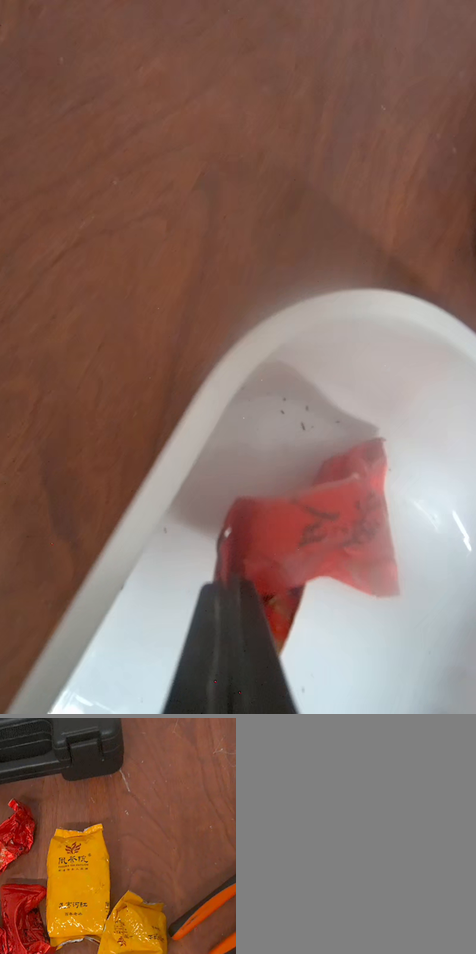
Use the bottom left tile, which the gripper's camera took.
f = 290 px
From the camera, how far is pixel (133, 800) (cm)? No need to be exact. I'd estimate 35 cm.
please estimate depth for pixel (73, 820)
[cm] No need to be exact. Roughly 34 cm from the viewpoint.
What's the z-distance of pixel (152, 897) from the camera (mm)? Around 293 mm.
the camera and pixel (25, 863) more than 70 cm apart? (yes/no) No
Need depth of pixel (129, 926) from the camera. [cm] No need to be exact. It's roughly 24 cm from the lens.
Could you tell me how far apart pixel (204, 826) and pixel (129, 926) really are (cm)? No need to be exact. Somewhere around 14 cm.
